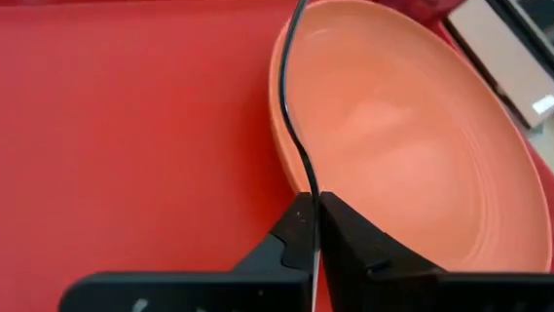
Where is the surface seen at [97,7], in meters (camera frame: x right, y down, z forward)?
(-0.115, -0.095, 0.202)

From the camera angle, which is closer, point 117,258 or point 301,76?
point 117,258

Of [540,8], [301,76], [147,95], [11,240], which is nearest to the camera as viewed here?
[11,240]

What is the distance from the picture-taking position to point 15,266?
0.434ft

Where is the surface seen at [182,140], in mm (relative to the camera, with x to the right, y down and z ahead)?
(-56, -9, 189)

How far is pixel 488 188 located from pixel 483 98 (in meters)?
0.09

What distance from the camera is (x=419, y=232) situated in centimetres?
22.1

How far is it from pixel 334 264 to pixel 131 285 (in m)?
0.05

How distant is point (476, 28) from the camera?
0.39 metres

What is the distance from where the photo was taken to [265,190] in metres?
0.20

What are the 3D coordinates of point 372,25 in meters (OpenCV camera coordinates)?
(0.083, -0.112, 0.270)

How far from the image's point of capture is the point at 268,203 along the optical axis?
19.4cm

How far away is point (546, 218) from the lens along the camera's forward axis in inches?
9.46

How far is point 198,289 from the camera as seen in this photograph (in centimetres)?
3.5

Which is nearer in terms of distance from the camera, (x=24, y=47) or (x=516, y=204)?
(x=24, y=47)

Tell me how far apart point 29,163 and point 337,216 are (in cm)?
15.0

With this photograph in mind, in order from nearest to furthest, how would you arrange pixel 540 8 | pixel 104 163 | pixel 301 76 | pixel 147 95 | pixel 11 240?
pixel 11 240, pixel 104 163, pixel 147 95, pixel 301 76, pixel 540 8

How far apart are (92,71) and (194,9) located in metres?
0.09

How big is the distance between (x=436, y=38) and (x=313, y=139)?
173mm

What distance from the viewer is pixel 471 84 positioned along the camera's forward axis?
292mm

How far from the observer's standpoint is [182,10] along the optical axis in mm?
231

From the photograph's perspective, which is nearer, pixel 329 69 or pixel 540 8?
pixel 329 69

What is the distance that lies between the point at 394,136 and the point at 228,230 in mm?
160
